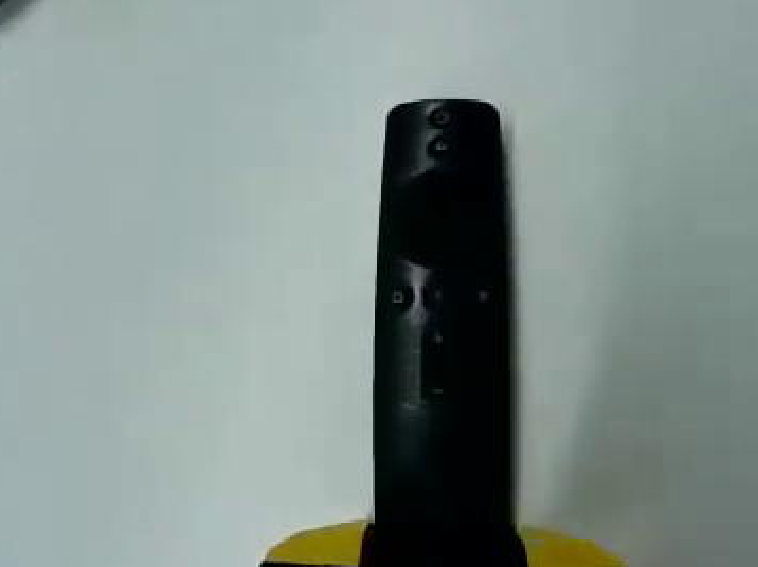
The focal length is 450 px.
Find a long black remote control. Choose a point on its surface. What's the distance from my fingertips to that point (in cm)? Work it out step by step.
Where the fingertips would meet: at (439, 474), depth ≈ 12.4 cm
Long black remote control: at (441, 316), depth ≈ 11.6 cm
Ahead = object depth − fingertip depth = 11.6 − 12.4 = -0.8 cm
Right of the fingertips ≈ 0.1 cm
Down from the fingertips ≈ -4.7 cm
Total distance = √(ahead² + right² + down²) = √((-0.8)² + 0.1² + (-4.7)²) = 4.8 cm
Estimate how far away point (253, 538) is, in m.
0.13
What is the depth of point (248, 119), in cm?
15.9
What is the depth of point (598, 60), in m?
0.16
